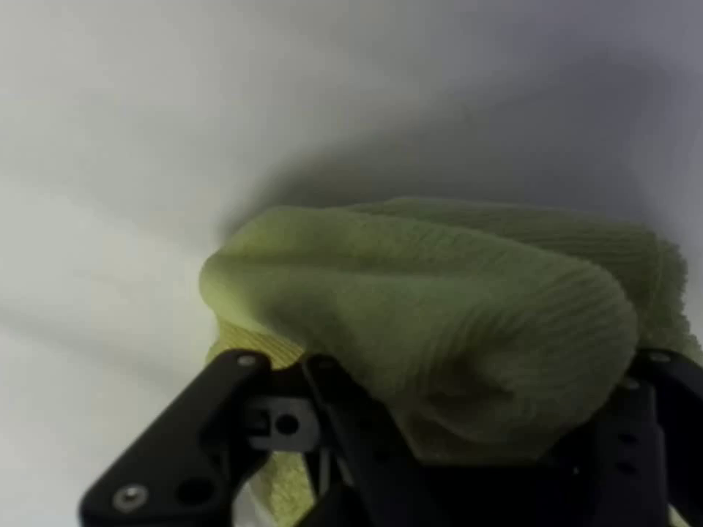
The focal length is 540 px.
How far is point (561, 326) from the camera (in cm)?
10.4
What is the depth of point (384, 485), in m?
0.082
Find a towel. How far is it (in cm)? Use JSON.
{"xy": [483, 306], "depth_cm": 10.7}
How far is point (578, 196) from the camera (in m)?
0.184
